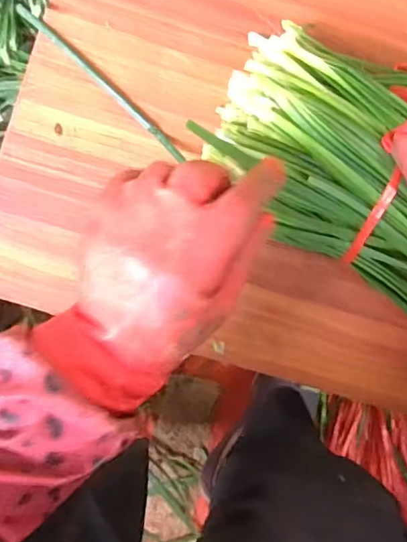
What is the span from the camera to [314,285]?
42.2cm

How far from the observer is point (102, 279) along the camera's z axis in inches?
10.74

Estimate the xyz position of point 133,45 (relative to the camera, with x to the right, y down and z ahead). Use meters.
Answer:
(-0.051, -0.176, 0.426)

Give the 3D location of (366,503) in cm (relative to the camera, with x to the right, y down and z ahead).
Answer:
(9.2, 12.9, 28.8)

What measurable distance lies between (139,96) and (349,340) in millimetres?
252

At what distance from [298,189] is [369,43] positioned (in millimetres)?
155

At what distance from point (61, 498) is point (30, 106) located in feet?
0.914

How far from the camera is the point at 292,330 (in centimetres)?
41.7

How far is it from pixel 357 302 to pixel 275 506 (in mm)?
184

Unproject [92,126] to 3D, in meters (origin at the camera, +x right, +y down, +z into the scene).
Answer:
(-0.081, -0.111, 0.426)

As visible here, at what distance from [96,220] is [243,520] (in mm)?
184

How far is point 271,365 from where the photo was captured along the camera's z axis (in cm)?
42.3

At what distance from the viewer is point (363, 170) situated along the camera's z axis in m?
0.328

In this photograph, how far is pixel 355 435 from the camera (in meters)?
0.673

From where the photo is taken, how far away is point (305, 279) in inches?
16.61

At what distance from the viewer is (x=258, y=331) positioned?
1.381ft

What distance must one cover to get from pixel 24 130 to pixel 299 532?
1.109 ft

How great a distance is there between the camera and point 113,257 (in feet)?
0.876
